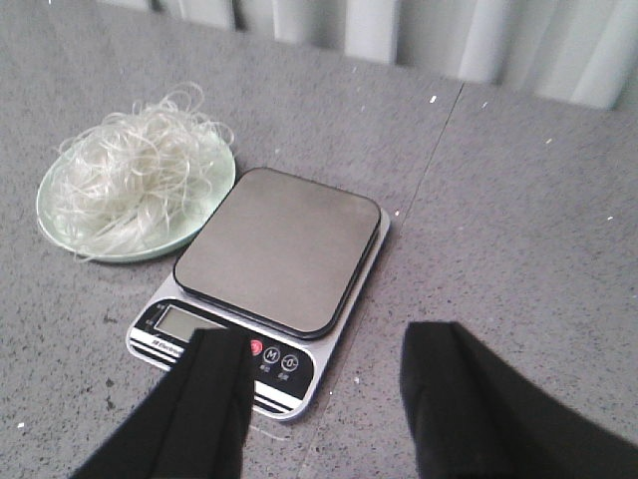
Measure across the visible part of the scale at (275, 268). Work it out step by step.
Real size ≈ 14.0 cm
Edge pixels: (187, 248), (346, 320)
Size in the image = sqrt((346 - 187)^2 + (320 - 248)^2) = 175 px
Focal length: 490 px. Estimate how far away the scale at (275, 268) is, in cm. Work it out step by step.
Distance = focal length * real size / size in the image = 490 * 14.0 / 175 = 39.2 cm
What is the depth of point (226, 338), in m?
0.104
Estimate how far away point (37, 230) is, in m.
0.460
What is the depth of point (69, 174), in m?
0.425
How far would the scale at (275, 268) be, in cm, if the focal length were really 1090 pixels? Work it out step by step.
Distance = focal length * real size / size in the image = 1090 * 14.0 / 175 = 87.2 cm
